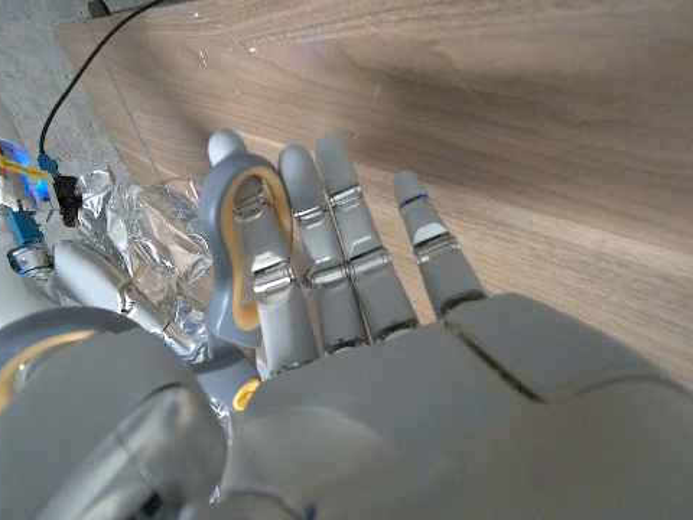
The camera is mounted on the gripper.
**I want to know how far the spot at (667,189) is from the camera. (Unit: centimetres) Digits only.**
16.2

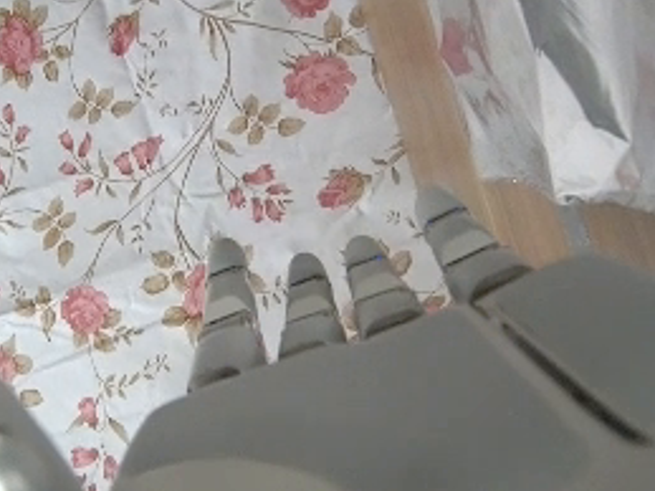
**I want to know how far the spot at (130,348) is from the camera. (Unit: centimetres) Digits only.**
51.5

